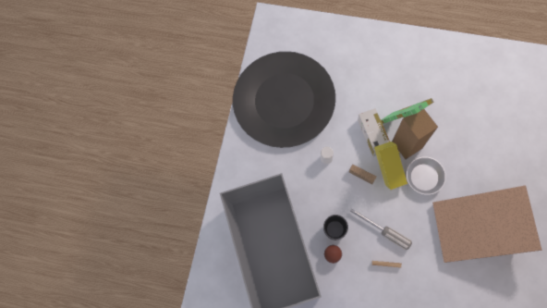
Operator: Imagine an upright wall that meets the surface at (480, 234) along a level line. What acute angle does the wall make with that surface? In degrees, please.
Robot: 64
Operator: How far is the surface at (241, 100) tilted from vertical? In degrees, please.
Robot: 76
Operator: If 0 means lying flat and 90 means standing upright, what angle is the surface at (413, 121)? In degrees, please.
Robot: 1
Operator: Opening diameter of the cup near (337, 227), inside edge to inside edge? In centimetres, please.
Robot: 5.0
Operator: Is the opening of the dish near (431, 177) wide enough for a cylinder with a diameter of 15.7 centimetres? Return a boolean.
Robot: false
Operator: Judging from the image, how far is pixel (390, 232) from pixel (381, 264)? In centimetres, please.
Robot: 7.1
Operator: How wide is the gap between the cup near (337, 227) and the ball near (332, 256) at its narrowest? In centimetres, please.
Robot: 1.0
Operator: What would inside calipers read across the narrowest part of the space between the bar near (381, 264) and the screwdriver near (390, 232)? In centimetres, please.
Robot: 2.9
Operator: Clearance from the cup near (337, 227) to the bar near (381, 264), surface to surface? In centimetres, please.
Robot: 7.9
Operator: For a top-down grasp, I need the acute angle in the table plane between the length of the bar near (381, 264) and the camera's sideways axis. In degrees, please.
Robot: 6
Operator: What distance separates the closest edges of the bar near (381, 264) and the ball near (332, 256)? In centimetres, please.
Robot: 6.7
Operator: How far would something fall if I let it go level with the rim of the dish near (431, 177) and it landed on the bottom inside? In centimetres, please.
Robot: 1.7
